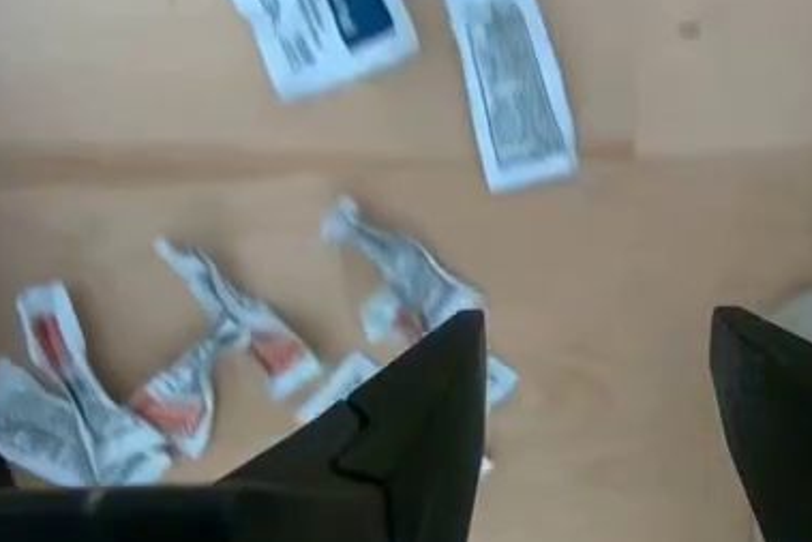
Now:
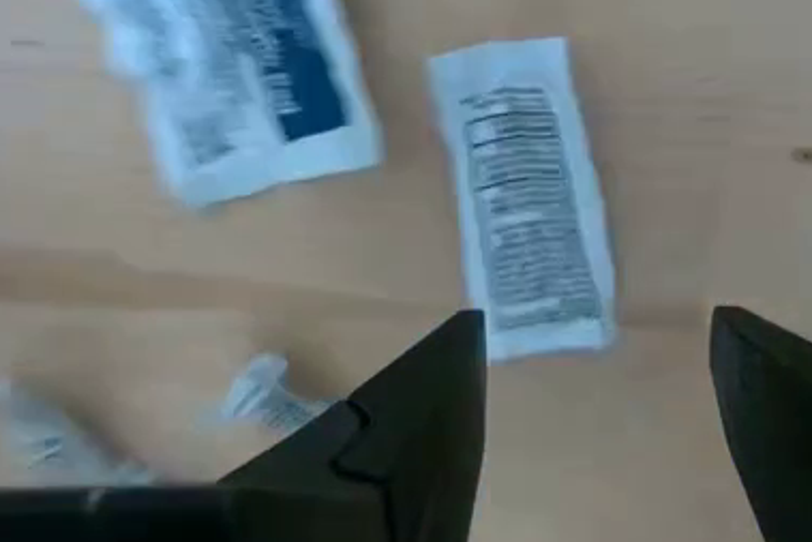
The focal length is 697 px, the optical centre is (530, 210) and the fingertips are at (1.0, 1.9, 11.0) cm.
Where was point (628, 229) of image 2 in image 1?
[579, 89]
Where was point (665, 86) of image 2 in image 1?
out of view
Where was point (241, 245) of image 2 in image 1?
[323, 125]
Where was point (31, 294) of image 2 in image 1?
[179, 175]
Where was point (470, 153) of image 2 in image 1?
[471, 46]
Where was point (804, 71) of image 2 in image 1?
out of view
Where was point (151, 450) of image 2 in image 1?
[269, 284]
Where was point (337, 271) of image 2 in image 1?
[389, 137]
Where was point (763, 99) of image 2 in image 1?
out of view
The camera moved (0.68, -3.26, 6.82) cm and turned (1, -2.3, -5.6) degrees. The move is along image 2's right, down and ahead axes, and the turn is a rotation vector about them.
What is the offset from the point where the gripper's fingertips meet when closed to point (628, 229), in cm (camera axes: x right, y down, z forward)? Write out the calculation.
Same point in image 1: (579, 89)
Lens distortion: small
With the camera's turn undone = (579, 89) rotated by (-1, 2.3, 5.6) degrees = (618, 108)
Parallax in y = 108 - 229 = -121 px
Pixels from centre = 108 - 210 = -102 px
Depth = (focal length × move down - pixels from centre × move ahead) / parallax = (697 × (-3.26) - (-102) × 6.82) / (-121) = (-2272.22 - (-695.64)) / (-121) = -1576.58 / (-121) = 13.0 cm
Right of the camera = (x - centre x) × depth / focal length = (628 - 530) × 13.0 / 697 = 1.8 cm
Down from the camera = (y - centre y) × depth / focal length = (229 - 210) × 13.0 / 697 = 0.4 cm
From the fingertips = (right, down, depth) - fingertips = (1.8, 0.4, 13.0) - (1.0, 1.9, 11.0) = (0.8, -1.5, 2.0) cm
Between the fingers? no
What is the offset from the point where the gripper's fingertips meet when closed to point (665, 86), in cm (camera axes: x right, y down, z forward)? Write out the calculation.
Same point in image 1: out of view, so can't triangulate
Depth by eye ≈ 12.2 cm
Right of the camera = (x - centre x) × depth / focal length = (665 - 530) × 12.2 / 697 = 2.4 cm
Down from the camera = (y - centre y) × depth / focal length = (86 - 210) × 12.2 / 697 = -2.2 cm
From the fingertips = (right, down, depth) - fingertips = (2.4, -2.2, 12.2) - (1.0, 1.9, 11.0) = (1.4, -4.1, 1.2) cm
Between the fingers? no
